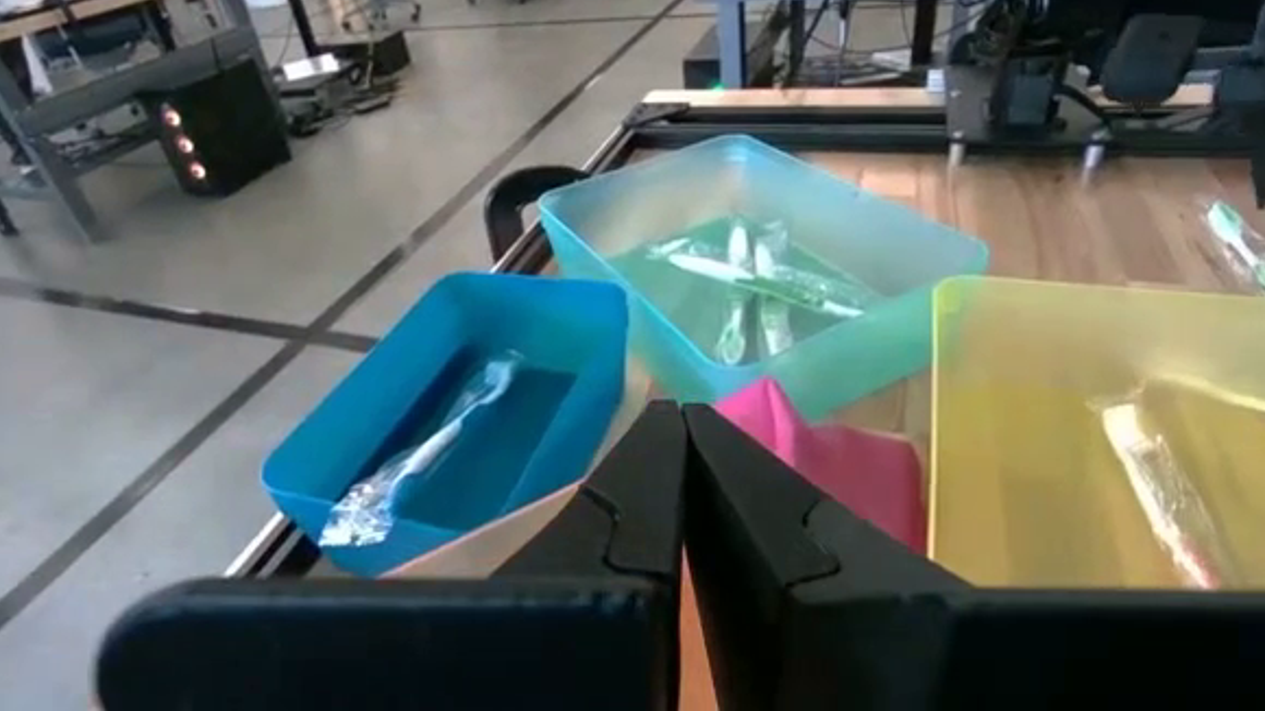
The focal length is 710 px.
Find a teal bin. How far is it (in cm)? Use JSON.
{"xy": [725, 184], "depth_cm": 58.6}
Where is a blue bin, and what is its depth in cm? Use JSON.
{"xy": [487, 315], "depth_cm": 45.5}
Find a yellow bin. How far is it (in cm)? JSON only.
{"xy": [1122, 415], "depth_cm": 34.8}
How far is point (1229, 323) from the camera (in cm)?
33.9
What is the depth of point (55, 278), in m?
2.733
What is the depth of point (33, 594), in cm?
144.5
